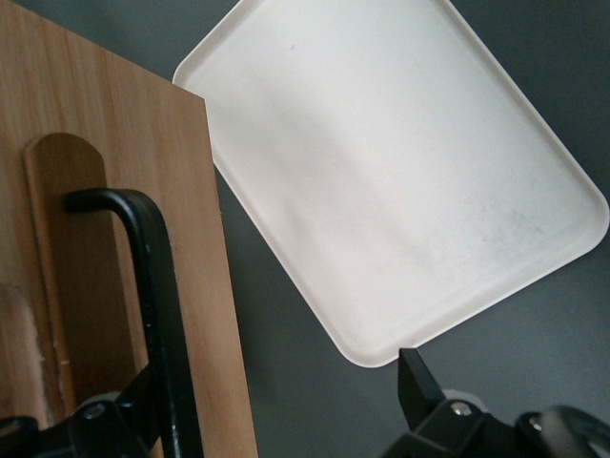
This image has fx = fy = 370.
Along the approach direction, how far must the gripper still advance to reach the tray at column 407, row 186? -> 203 millimeters.
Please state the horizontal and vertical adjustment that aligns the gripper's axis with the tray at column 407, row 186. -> 101 millimeters to the right; 68 millimeters up.
